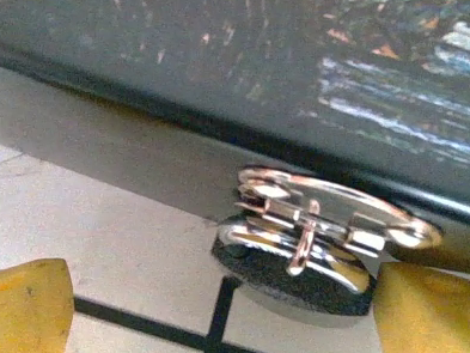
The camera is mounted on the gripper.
Prompt: In this image, is the padlock located at (x=305, y=255) less than 6 cm from the tips of the fingers?
Response: yes

